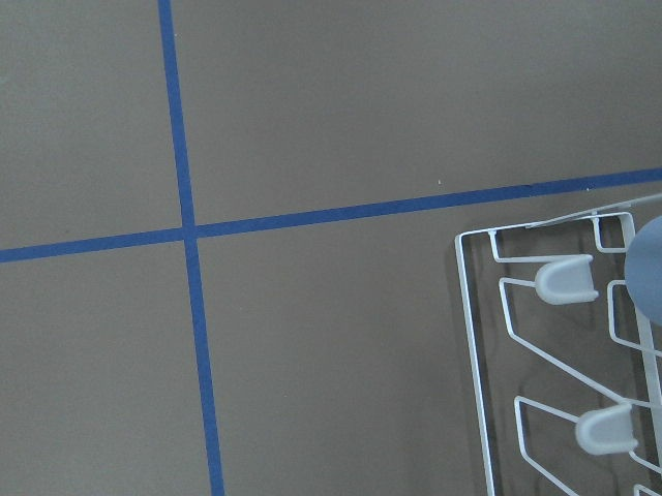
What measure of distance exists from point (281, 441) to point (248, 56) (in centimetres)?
30.3

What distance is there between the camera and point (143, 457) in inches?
14.48

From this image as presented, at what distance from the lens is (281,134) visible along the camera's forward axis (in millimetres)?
379

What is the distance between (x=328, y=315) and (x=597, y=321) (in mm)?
205

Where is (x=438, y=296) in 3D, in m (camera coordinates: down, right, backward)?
(0.035, 0.082, -0.369)

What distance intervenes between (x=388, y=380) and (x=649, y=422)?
19.9 centimetres

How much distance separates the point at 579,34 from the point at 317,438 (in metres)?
0.376

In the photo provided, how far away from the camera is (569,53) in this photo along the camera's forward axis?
37.7 cm

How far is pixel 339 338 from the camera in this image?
0.369m

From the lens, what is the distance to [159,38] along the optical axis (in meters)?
0.386

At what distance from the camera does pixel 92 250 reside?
0.378m

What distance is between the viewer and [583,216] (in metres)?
0.367

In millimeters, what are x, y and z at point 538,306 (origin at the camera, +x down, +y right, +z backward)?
(43, 158, -367)

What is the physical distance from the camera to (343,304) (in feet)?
1.216

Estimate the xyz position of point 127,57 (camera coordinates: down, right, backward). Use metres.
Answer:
(-0.155, -0.164, -0.386)

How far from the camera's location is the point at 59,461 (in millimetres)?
369

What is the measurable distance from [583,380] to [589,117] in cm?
20.4

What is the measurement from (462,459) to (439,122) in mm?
259
